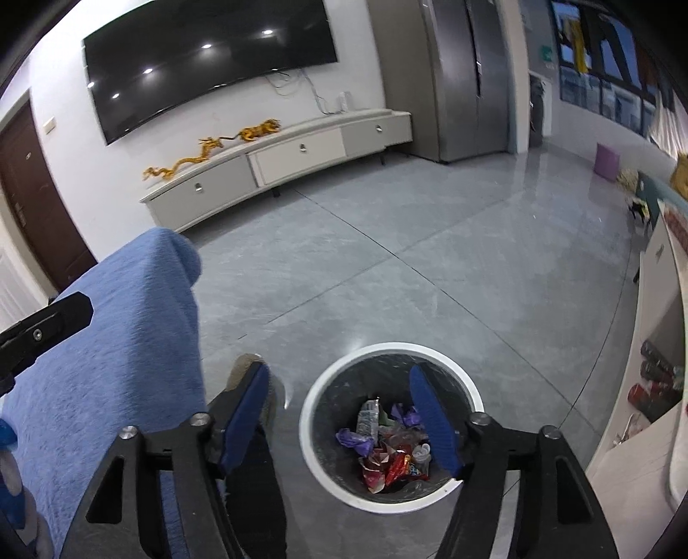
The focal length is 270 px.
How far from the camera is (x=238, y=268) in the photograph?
110.4cm

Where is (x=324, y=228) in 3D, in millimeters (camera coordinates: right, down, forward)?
(-74, -334, 1212)

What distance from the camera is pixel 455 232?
1035 millimetres

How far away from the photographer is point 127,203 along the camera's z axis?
1186 mm

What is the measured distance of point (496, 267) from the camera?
0.854 m

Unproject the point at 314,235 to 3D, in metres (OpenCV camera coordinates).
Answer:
(-0.117, -0.288, 1.179)

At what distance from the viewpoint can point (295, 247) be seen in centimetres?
113.4

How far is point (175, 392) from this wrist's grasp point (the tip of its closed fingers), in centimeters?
22.4

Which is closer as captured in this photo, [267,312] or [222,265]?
[267,312]

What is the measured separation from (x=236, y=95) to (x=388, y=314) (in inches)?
62.27

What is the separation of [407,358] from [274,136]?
143.1 centimetres

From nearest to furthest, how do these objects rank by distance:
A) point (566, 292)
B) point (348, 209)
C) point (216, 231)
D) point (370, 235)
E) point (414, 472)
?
point (414, 472) → point (566, 292) → point (370, 235) → point (348, 209) → point (216, 231)

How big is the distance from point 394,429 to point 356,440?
8.0 centimetres

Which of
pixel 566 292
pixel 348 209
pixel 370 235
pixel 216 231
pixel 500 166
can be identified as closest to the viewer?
pixel 566 292

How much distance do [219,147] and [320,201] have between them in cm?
71.8

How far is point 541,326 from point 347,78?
76.98 inches

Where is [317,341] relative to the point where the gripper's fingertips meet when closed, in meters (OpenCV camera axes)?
(-0.067, 0.088, 0.635)

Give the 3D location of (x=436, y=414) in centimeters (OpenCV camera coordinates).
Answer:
(3.7, 4.4, 9.0)

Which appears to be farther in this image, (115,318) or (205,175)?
(205,175)

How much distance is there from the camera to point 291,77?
1.264m

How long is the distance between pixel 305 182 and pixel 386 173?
0.561m

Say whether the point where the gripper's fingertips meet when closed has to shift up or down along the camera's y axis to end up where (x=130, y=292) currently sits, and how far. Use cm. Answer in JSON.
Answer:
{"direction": "up", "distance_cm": 4.6}

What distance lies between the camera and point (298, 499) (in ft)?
1.504

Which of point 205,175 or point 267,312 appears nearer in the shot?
point 267,312

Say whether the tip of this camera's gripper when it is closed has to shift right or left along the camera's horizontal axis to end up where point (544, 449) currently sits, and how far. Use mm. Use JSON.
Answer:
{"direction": "right", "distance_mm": 66}

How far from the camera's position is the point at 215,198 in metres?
1.289

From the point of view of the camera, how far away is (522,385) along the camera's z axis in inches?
21.39
